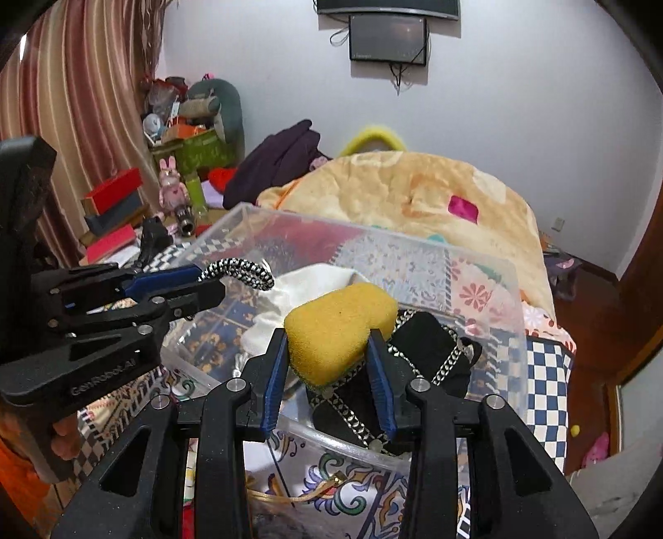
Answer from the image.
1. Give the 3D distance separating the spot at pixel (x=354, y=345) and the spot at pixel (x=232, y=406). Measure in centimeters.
about 6.0 cm
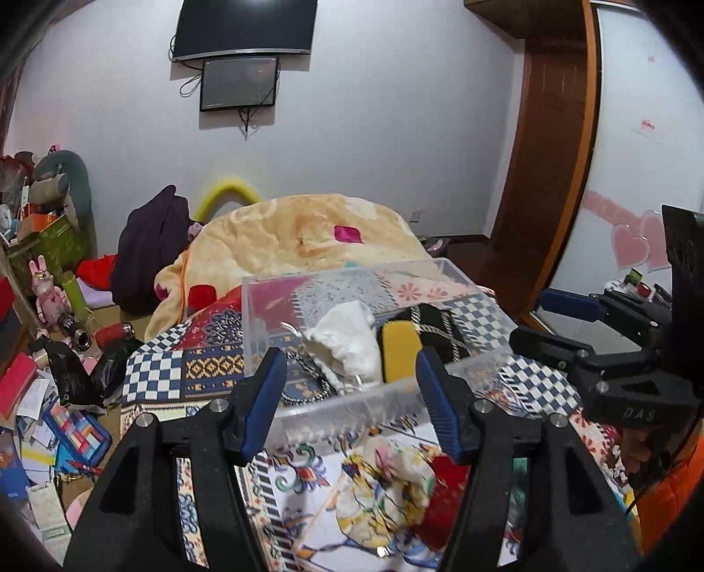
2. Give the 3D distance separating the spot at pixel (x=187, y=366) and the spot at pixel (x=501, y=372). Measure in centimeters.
about 36.7 cm
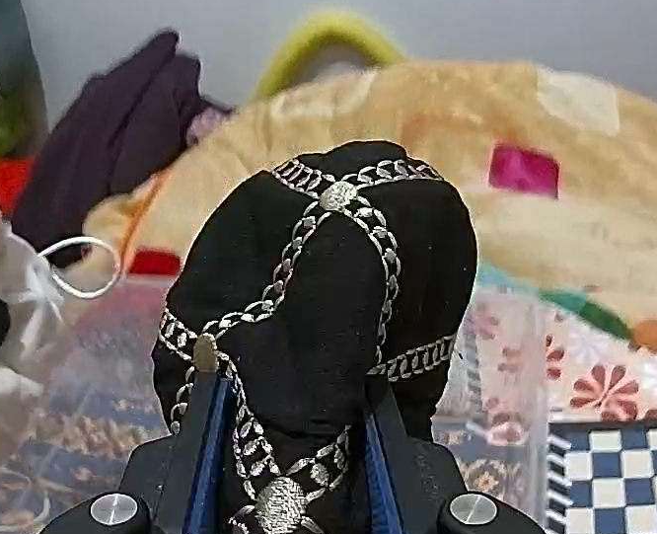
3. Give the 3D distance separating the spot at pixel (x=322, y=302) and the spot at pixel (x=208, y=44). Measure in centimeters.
about 157.6 cm
